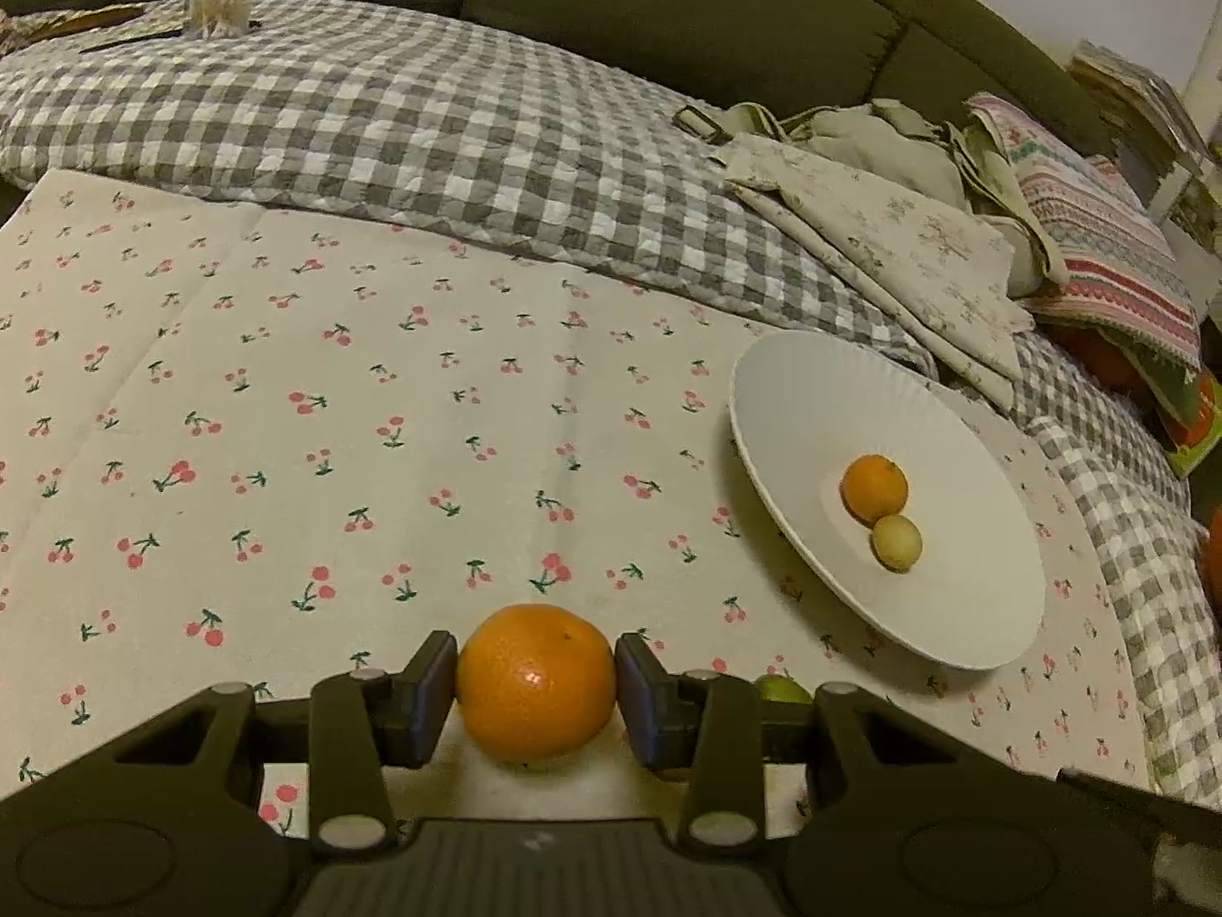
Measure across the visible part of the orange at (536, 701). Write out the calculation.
True size ≈ 3.8 cm
Edge pixels: (536, 604), (536, 759)
Size in pixels = 759 - 604 = 155 px
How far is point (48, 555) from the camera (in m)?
0.180
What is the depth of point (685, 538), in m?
0.264
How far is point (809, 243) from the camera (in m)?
0.403
